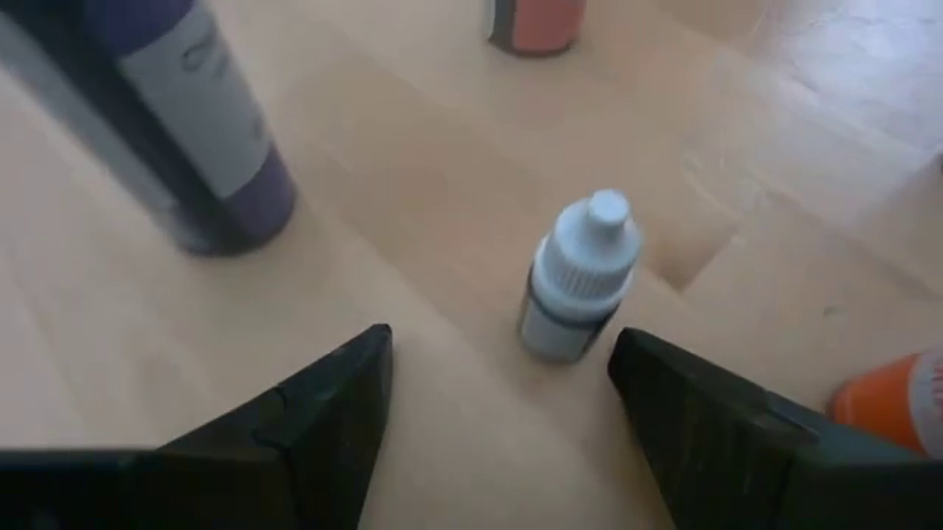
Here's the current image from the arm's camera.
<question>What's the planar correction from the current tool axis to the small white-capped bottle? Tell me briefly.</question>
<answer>0.5 centimeters to the right and 3.0 centimeters up, roughly.</answer>
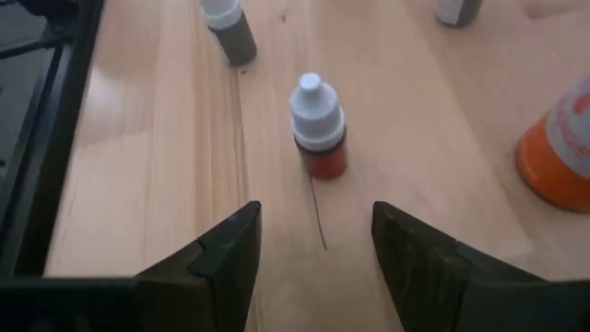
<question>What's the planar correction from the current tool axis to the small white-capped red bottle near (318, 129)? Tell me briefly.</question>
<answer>0.3 centimeters to the left and 3.5 centimeters up, roughly.</answer>
